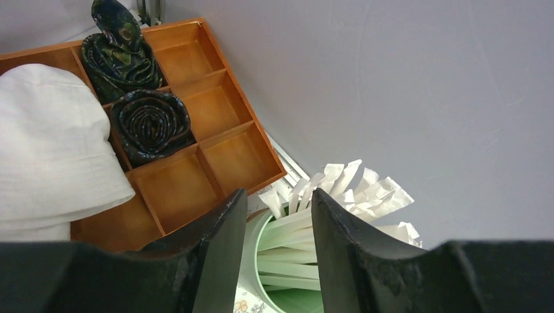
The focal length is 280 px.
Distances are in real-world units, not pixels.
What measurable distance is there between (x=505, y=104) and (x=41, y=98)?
416 mm

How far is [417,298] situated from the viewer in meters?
0.041

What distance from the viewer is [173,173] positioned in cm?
37.6

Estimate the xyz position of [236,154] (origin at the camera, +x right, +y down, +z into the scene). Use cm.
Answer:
(-6.0, -0.8, 39.4)

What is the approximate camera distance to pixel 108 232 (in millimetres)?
331

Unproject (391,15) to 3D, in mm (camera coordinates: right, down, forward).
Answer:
(94, -122, 236)

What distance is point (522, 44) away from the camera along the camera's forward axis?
19.5 centimetres

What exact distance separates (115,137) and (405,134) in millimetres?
318

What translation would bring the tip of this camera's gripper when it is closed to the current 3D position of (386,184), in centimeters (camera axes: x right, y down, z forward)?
(8.6, 0.1, 7.5)

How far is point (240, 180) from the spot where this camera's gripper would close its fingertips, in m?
0.239

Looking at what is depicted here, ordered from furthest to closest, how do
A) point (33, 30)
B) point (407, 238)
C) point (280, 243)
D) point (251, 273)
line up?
point (33, 30), point (280, 243), point (251, 273), point (407, 238)

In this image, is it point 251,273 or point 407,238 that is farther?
point 251,273

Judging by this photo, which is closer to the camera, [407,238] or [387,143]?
[407,238]

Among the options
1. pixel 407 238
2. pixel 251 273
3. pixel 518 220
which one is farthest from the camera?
pixel 518 220

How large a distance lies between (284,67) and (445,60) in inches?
7.33

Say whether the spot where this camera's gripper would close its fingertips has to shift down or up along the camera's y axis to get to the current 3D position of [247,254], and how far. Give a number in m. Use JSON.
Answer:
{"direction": "down", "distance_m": 0.067}

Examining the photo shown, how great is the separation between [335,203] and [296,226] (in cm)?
13.0

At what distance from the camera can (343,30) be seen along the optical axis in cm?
27.3

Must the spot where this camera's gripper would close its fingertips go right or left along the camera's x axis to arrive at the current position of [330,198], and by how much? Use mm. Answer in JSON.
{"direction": "right", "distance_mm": 24}

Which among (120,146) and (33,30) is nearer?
(120,146)

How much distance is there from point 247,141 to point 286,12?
177 mm

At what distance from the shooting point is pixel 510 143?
0.245 meters

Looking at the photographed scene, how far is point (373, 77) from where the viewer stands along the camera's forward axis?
0.941 feet

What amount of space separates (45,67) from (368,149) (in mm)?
366

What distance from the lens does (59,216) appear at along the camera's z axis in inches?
10.24

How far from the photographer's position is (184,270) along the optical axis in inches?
2.15

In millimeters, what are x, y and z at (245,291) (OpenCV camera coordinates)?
(-46, 178, 378)
